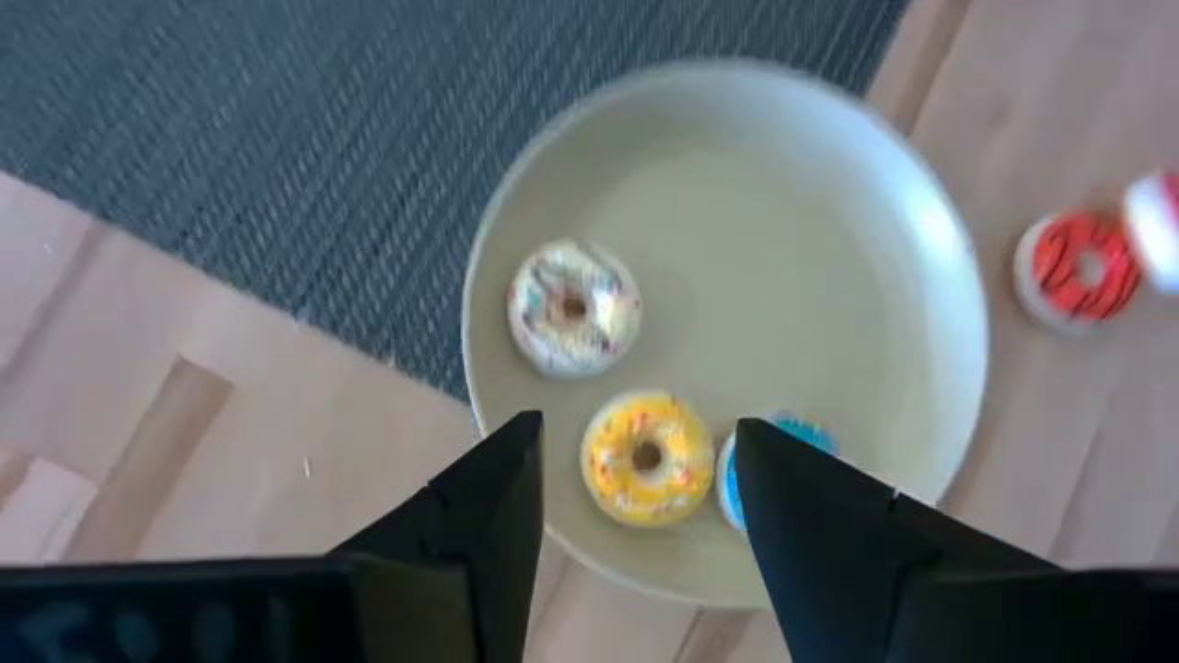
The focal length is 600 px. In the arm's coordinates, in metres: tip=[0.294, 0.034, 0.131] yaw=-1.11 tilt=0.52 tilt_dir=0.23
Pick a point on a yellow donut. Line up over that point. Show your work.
Yellow donut: at (649, 453)
Where the gripper would land: (583, 438)
Error right in the picture ≈ 0.025 m
Error up in the picture ≈ -0.006 m
Picture right, in the arm's axes = (cos(yaw), sin(yaw)) = (cos(-1.11), sin(-1.11)) = (0.445, -0.896)
Picture up, in the arm's axes = (-sin(yaw), cos(yaw)) = (0.896, 0.445)
Move = error right · picture right + error up · picture up = 0.025 · (0.445, -0.896) + (-0.006) · (0.896, 0.445) = (0.006, -0.025) m
New position = tip + move = (0.294, 0.034) + (0.006, -0.025) = (0.300, 0.009) m
Distance to move = √(0.006² + (-0.025)²) = 0.026 m
Lined up before the move (within 0.02 m)? 0.026 ≥ 0.02, so no
